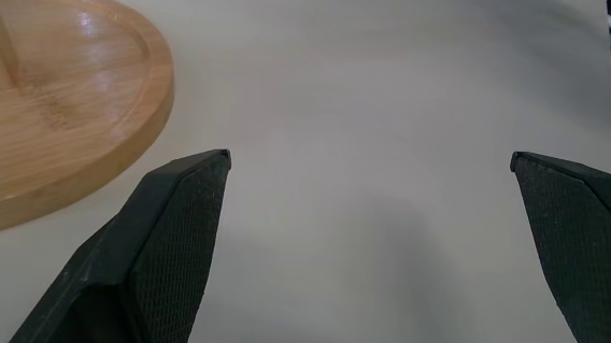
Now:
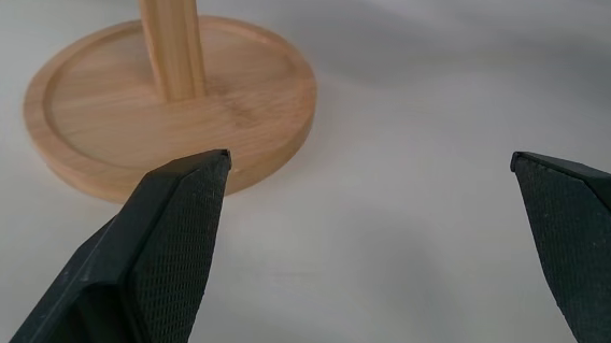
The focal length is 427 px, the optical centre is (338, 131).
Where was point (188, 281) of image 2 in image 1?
on the gripper
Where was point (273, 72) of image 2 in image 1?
[119, 56]
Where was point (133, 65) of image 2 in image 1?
out of view
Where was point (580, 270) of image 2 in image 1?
on the gripper
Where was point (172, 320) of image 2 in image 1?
on the gripper
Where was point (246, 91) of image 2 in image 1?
[75, 81]
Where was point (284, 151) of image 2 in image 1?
[113, 159]
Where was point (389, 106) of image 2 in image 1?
[272, 99]
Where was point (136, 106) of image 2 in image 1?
out of view
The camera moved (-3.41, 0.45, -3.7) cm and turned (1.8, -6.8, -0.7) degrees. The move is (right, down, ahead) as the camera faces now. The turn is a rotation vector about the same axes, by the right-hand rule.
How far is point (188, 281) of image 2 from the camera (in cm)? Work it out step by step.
Same point in image 1: it moves with the camera, so can't triangulate
Depth by eye ≈ 7.5 cm
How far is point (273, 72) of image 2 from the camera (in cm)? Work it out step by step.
Same point in image 1: (119, 56)
Lens distortion: small
Corrected for the turn = (119, 56) rotated by (-1.8, 6.8, 0.7) degrees = (181, 71)
Parallax in x = 181 − 273 = -92 px
Pixels from centre = 181 − 338 = -157 px
Depth = (focal length × move right − pixels from centre × move ahead) / parallax = (427 × (-3.41) − (-157) × (-3.7)) / (-92) = (-1456.07 − 580.9) / (-92) = -2036.97 / (-92) = 22.1 cm
